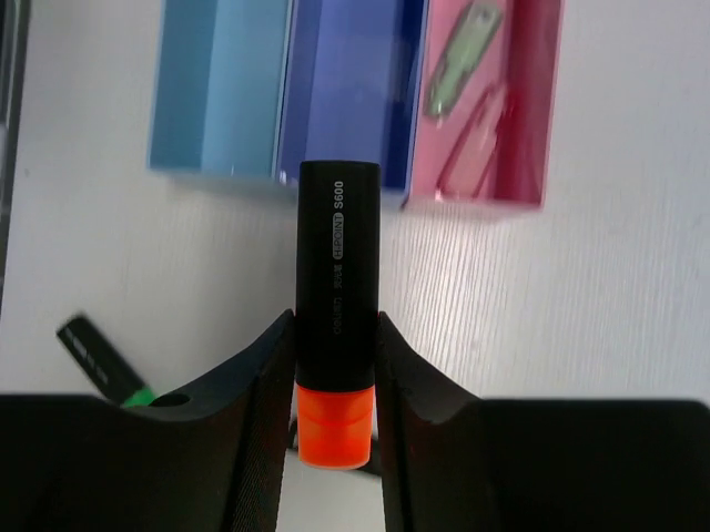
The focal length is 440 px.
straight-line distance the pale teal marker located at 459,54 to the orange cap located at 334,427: 26 centimeters
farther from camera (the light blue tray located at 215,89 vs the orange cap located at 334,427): the light blue tray
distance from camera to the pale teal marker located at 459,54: 29 centimeters
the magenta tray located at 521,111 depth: 28 centimeters
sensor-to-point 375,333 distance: 14 centimeters
